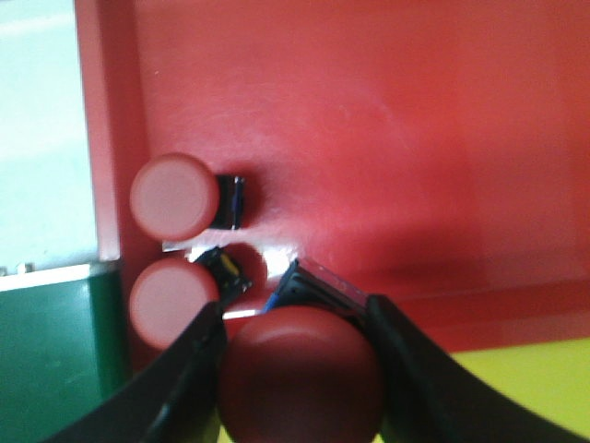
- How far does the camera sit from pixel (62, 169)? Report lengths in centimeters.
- 28.0 centimeters
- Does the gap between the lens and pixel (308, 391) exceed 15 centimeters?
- no
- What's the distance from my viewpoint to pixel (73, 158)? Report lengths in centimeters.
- 28.0 centimeters
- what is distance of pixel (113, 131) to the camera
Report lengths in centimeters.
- 24.7 centimeters
